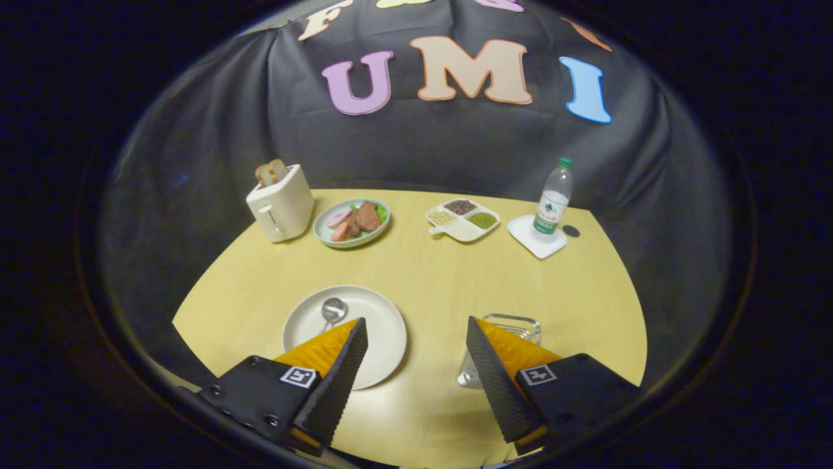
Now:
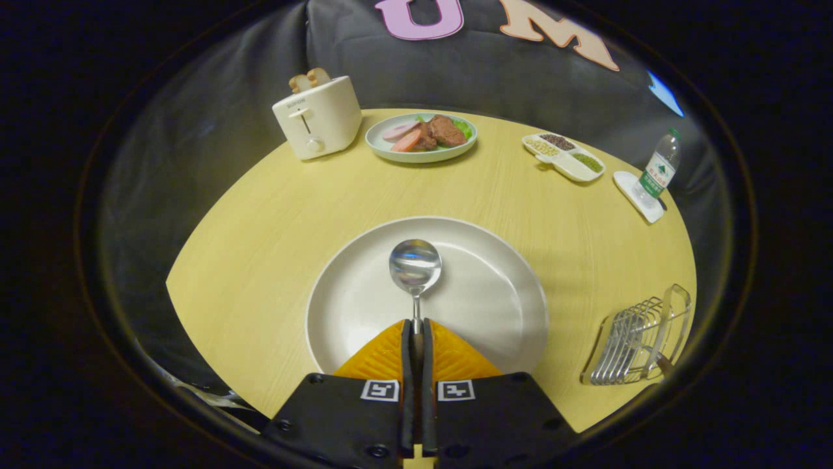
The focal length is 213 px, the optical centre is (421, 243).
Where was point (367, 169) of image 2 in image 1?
[315, 252]
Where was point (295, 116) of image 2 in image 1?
[263, 212]
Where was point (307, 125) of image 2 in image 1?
[272, 217]
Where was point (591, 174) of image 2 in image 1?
[480, 232]
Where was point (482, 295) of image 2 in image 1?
[374, 329]
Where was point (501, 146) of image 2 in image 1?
[409, 222]
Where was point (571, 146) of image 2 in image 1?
[471, 207]
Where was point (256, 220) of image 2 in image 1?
[245, 286]
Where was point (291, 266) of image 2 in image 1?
[272, 316]
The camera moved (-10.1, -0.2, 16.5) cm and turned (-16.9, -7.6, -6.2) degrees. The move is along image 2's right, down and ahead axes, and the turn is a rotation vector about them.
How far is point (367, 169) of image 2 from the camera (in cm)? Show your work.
In image 1: (315, 252)
Lens distortion: too large to triangulate
Depth ~ 33.8 cm
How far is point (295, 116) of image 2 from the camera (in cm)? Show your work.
In image 1: (263, 212)
Lens distortion: too large to triangulate
Depth ~ 26.7 cm
